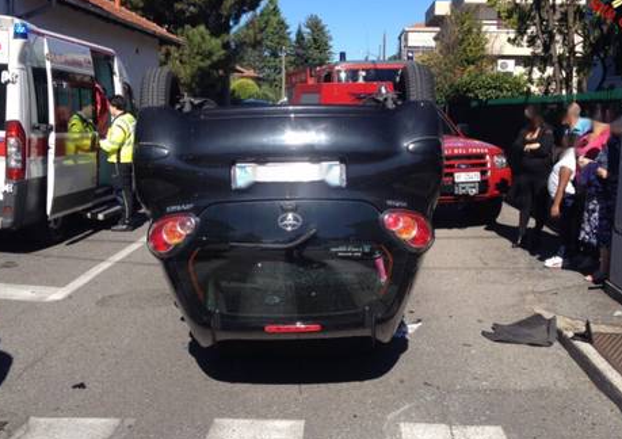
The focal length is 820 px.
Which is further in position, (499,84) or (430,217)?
(499,84)

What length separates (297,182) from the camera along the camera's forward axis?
15.3 feet

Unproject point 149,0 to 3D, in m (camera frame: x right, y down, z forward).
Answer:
(-5.57, -7.56, 28.03)

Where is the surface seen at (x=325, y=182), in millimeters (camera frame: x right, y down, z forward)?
(85, -214, 4680)

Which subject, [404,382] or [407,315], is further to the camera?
[407,315]

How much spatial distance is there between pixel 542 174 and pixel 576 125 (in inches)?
26.7

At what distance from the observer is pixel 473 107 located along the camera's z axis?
19.2 meters

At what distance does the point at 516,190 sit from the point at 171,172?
20.1ft

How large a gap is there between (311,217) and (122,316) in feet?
9.78

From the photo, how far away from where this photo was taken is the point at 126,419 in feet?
15.5

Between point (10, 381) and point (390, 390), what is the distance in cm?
246

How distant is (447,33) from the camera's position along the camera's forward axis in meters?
35.4

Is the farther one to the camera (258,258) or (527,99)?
(527,99)

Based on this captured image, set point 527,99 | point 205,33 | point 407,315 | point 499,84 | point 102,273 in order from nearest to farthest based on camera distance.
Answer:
point 407,315, point 102,273, point 527,99, point 499,84, point 205,33

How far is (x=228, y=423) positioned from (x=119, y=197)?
289 inches

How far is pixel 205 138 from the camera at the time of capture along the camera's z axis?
15.7 feet

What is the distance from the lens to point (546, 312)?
23.1ft

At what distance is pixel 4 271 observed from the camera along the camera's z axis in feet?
28.1

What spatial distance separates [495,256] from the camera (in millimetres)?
9815

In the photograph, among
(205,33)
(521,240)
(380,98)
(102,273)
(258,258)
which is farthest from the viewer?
(205,33)

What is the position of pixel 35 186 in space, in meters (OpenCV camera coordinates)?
(-3.10, -0.37, 9.20)

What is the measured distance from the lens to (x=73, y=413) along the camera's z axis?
4799 mm

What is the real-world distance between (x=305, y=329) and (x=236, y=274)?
1.69 ft
